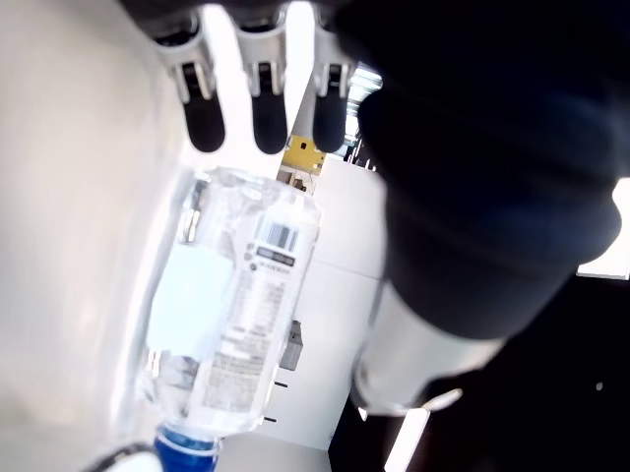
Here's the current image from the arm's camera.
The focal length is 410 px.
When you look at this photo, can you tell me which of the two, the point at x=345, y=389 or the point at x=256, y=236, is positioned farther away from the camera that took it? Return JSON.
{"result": "point at x=345, y=389"}
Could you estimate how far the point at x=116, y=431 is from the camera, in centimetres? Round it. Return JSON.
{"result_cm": 15}
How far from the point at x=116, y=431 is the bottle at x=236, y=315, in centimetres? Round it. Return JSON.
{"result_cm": 8}
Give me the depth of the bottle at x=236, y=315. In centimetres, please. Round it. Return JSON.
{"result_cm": 15}
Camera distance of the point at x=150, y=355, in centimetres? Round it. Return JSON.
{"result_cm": 15}
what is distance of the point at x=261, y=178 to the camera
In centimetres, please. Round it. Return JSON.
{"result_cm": 15}
